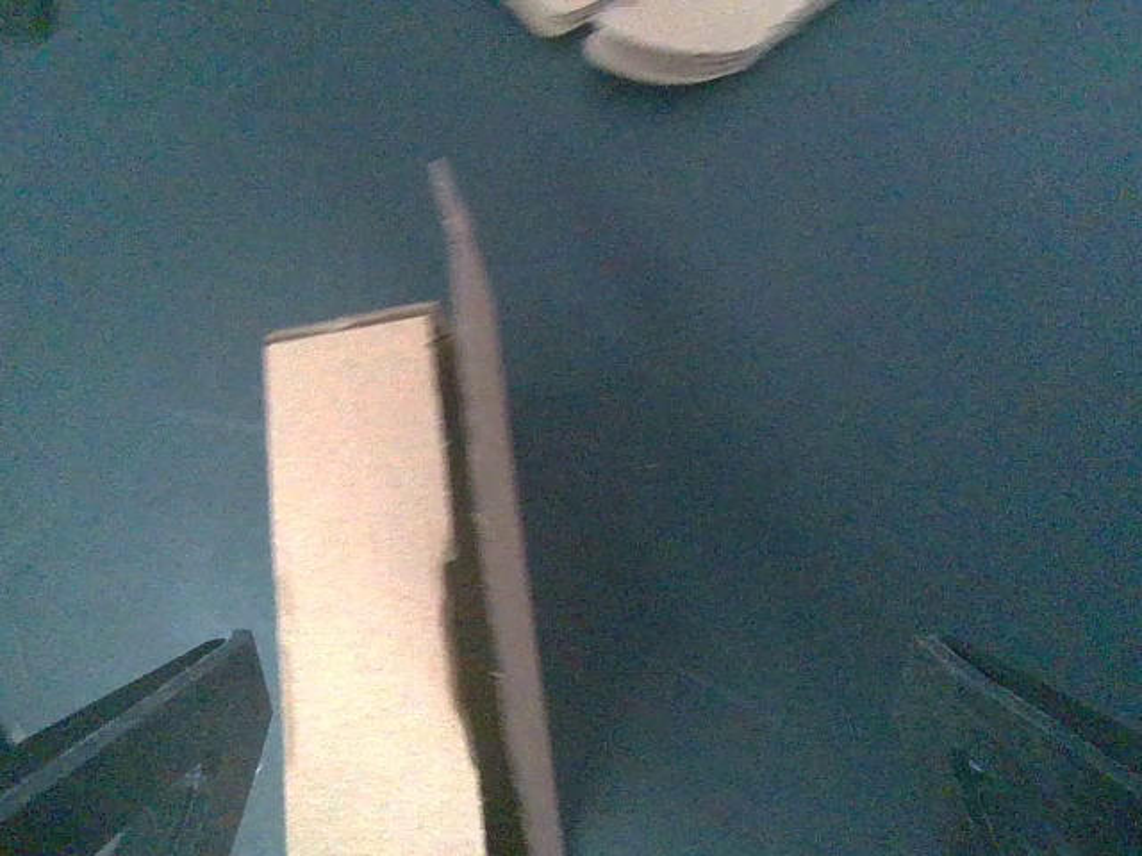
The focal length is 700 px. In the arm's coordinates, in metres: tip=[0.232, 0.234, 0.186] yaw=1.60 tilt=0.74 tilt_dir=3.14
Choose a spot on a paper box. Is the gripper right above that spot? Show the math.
Paper box: at (366, 589)
Spot straight below the gripper: (568, 649)
Gap right in the picture ≈ -0.053 m
Gap up in the picture ≈ 0.017 m
Picture right, in the arm's axes = (cos(yaw), sin(yaw)) = (cos(1.60), sin(1.60)) = (-0.029, 1.000)
Picture up, in the arm's axes = (-sin(yaw), cos(yaw)) = (-1.000, -0.029)
Move = gap right · picture right + gap up · picture up = -0.053 · (-0.029, 1.000) + 0.017 · (-1.000, -0.029) = (-0.015, -0.053) m
Target = tip + move = (0.232, 0.234) + (-0.015, -0.053) = (0.217, 0.181) m
Distance to move = √((-0.015)² + (-0.053)²) = 0.055 m
Lined up (within 0.02 m)? 0.055 ≥ 0.02, so no
